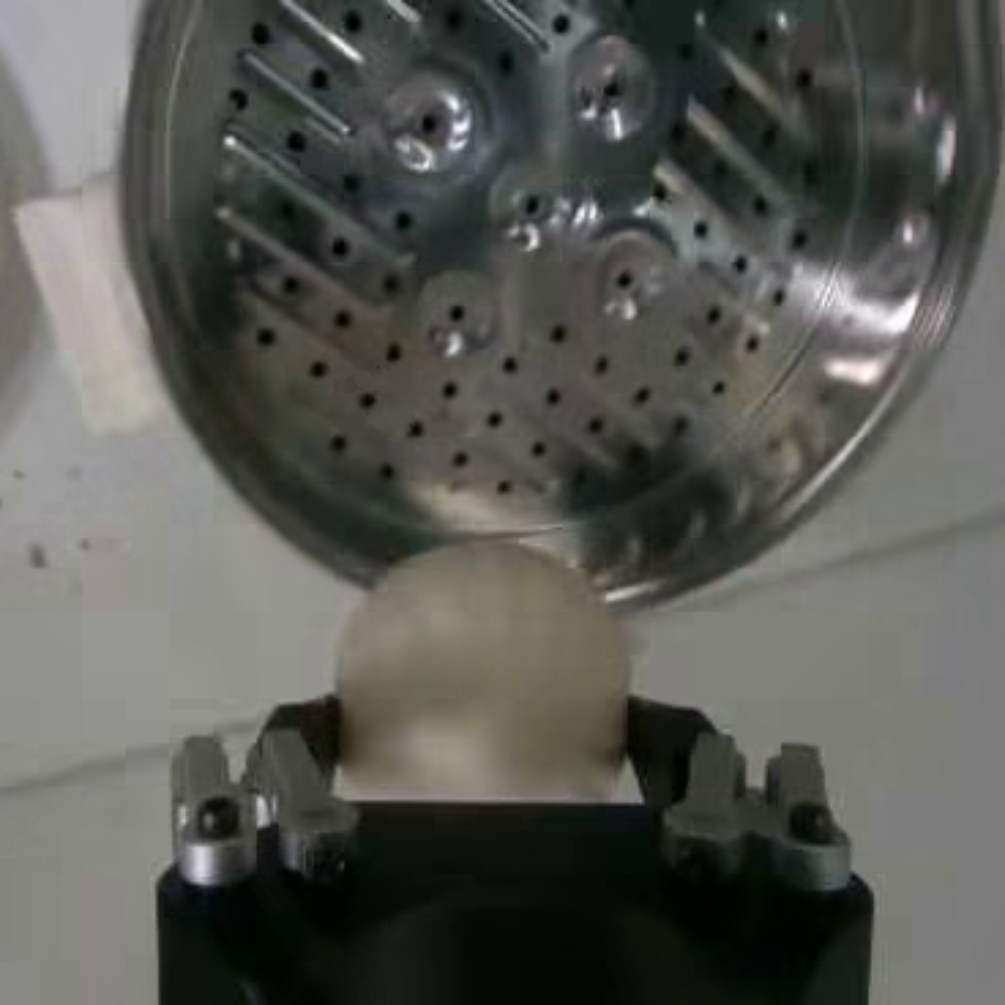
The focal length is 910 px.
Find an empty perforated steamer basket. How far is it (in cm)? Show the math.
Position in the image: (241, 247)
Edges: (143, 303), (962, 303)
Span in pixels = 962 - 143 = 819 px
Actual span: about 29.6 cm
Depth = focal length * actual span / span in pixels = 910 * 29.6 / 819 = 32.9 cm
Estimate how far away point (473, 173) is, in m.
0.36
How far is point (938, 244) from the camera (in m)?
0.34
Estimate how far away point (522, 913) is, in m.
0.13
